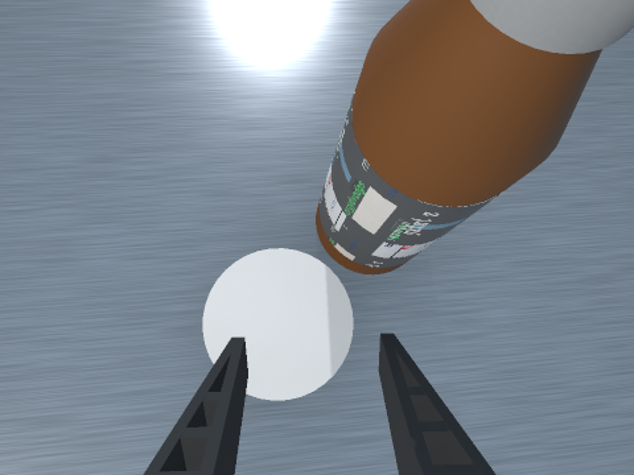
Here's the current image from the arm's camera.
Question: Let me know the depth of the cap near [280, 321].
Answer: 0.16 m

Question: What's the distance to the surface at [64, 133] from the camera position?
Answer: 0.19 m

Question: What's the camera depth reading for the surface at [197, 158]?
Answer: 0.20 m

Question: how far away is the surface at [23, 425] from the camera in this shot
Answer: 0.16 m

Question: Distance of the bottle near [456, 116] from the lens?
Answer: 0.08 m

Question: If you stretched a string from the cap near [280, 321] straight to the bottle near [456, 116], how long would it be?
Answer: 0.10 m

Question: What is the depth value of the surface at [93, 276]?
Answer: 0.18 m

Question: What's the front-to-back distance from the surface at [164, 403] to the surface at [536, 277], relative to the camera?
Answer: 0.03 m

